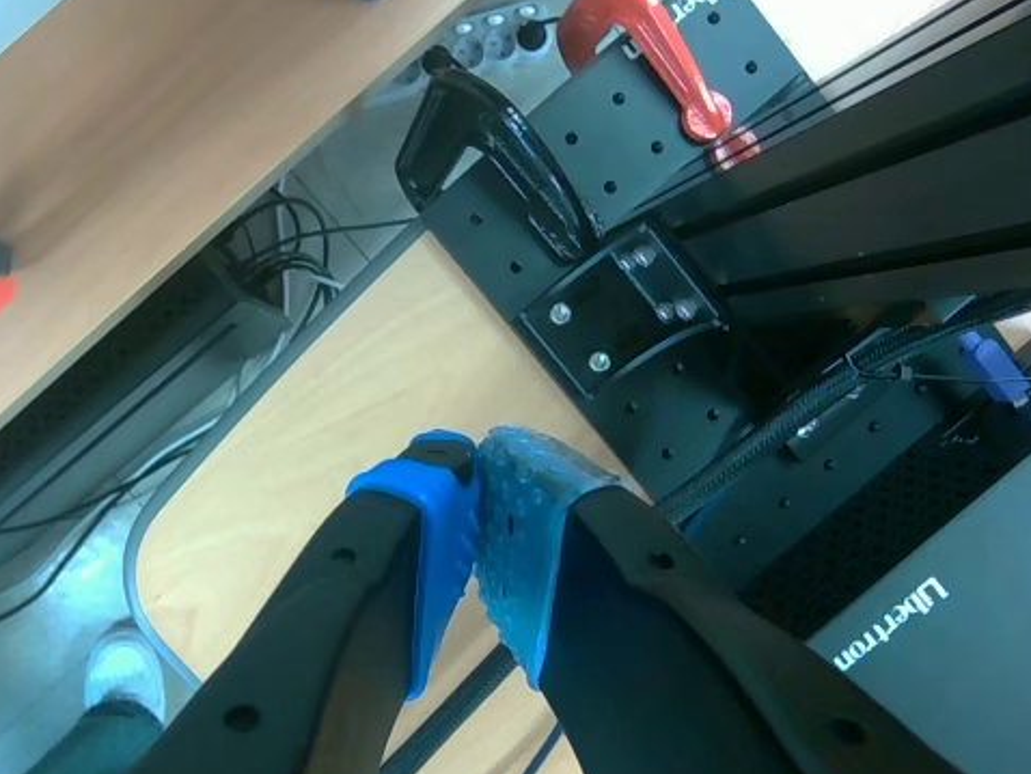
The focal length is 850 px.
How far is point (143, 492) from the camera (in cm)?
115.0
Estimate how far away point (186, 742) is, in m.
0.066
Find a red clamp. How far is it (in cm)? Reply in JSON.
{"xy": [645, 39], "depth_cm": 39.4}
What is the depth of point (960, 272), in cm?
21.1
